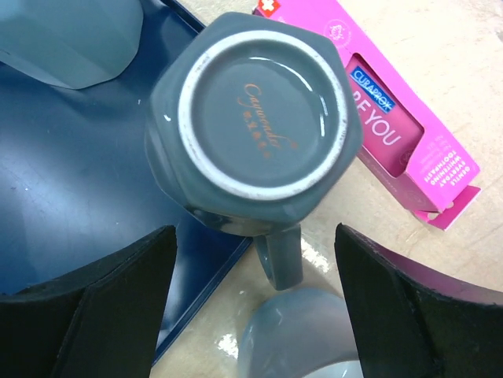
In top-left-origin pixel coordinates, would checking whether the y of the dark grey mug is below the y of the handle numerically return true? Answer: yes
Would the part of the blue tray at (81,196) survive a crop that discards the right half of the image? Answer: yes
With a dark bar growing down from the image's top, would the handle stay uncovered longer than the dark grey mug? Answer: yes
